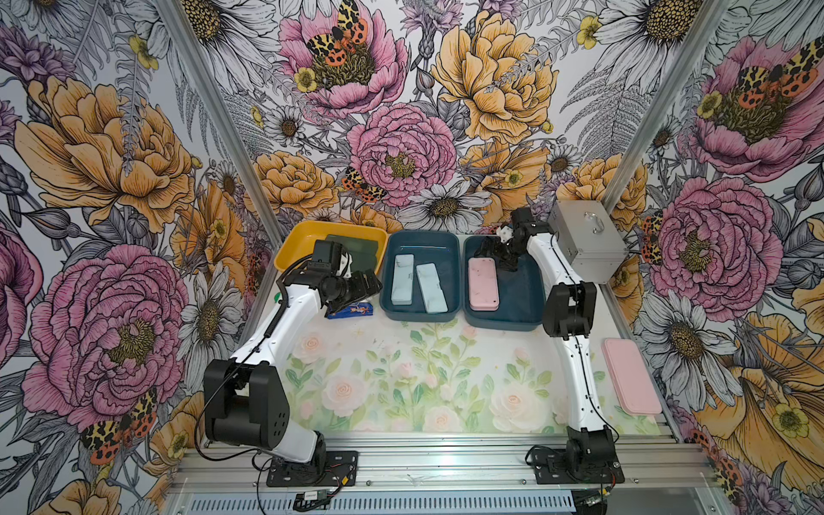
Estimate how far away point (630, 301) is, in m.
1.05
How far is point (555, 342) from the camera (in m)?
0.73
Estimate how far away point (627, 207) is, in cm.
105.9
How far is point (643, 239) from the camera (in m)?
0.98
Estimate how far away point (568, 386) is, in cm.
71.0
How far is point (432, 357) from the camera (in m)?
0.94
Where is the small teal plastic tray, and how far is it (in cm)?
(398, 242), 113.4 cm
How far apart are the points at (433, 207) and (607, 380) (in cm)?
75.9
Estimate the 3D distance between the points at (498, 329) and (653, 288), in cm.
46.0
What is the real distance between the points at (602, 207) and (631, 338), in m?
0.44
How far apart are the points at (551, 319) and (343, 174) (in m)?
0.77
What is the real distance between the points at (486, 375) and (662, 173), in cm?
74.5
